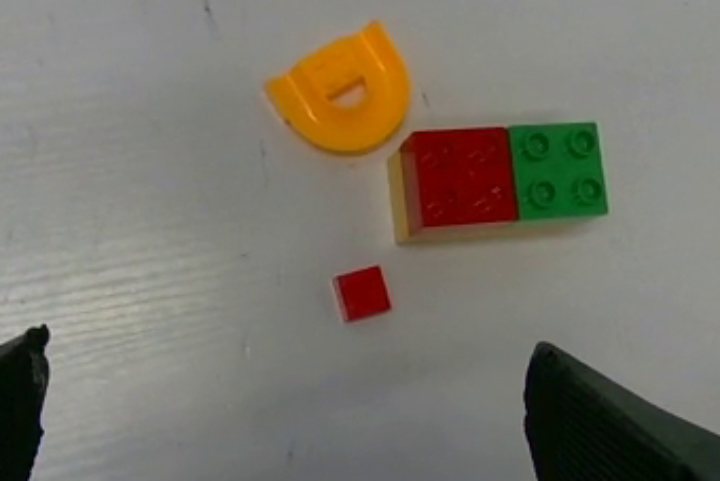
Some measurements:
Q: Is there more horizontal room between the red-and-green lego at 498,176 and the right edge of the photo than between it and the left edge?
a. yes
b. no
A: b. no
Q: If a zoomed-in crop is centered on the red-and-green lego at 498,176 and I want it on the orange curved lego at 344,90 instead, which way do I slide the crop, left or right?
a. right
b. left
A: b. left
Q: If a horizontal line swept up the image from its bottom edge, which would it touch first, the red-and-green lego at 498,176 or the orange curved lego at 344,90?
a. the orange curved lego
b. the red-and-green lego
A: b. the red-and-green lego
